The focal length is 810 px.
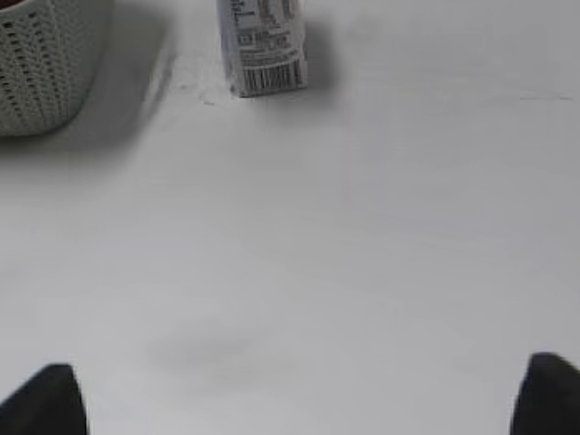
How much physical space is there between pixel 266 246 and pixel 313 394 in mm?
81

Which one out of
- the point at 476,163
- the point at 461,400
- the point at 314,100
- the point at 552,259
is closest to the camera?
the point at 461,400

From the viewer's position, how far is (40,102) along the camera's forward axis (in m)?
0.413

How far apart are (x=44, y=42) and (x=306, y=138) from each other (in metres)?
0.136

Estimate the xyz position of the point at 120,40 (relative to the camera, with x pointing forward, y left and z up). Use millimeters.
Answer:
(493, 100, 104)

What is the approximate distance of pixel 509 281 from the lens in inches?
14.39

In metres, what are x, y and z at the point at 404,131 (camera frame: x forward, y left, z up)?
(0.429, -0.060, 0.045)

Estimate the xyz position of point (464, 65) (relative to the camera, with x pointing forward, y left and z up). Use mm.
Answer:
(457, -97, 85)

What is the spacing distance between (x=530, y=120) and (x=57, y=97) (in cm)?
24.3

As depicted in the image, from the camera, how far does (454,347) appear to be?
34.6 centimetres

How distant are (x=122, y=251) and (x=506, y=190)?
0.620 ft

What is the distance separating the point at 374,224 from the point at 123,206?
12.6 cm

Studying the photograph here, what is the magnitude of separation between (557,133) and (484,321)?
123 mm

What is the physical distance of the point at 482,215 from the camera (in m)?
0.390

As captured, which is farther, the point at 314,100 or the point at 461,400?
the point at 314,100

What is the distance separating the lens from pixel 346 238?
38.8 cm

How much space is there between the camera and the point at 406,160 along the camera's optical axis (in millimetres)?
416

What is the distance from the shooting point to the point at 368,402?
333 millimetres

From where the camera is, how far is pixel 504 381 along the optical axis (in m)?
0.334

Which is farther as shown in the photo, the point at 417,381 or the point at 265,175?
the point at 265,175

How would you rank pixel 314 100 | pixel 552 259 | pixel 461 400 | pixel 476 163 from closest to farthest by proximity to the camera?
pixel 461 400
pixel 552 259
pixel 476 163
pixel 314 100

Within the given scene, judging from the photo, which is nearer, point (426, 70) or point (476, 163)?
point (476, 163)

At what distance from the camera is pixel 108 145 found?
0.439 meters
